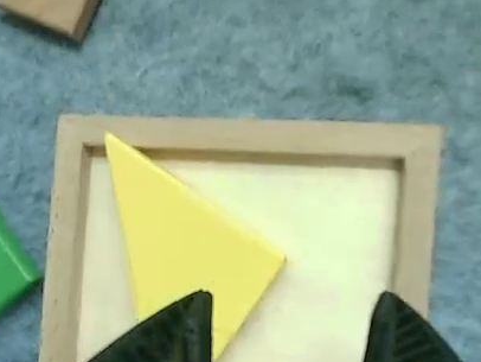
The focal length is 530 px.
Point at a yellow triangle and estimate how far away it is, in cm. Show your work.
Position in the image: (180, 243)
Edge pixels: (133, 289), (198, 194)
Size in the image = √((198 - 133)² + (289 - 194)²) = 115 px
Real size ≈ 3.6 cm
Distance from the camera = focal length · real size / size in the image = 530 · 3.6 / 115 = 16.6 cm
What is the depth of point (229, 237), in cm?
16.1
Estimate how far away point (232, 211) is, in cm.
17.1
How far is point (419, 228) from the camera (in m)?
0.16
